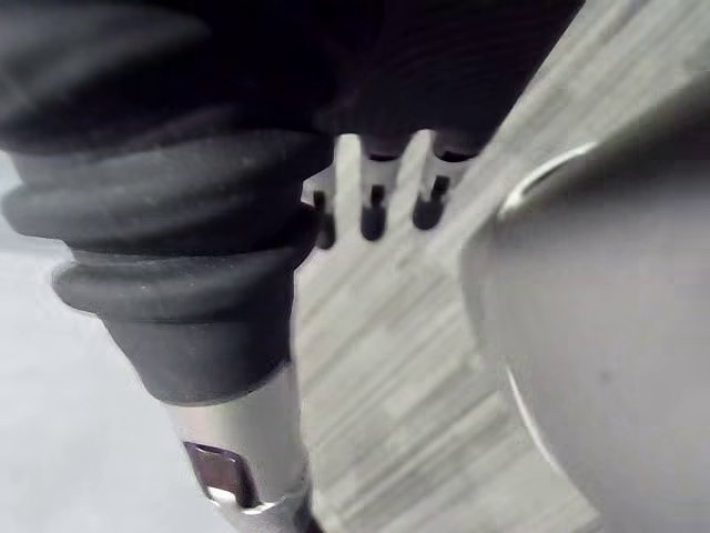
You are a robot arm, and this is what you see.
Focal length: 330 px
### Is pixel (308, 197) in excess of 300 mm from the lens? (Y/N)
N.

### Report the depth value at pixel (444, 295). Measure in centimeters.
60.7 cm.

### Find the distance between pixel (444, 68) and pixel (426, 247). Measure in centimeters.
56.6 cm.

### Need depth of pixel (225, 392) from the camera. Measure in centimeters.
7.0 cm.

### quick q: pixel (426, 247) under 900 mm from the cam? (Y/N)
Y.

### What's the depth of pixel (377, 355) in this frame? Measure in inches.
25.8 in.

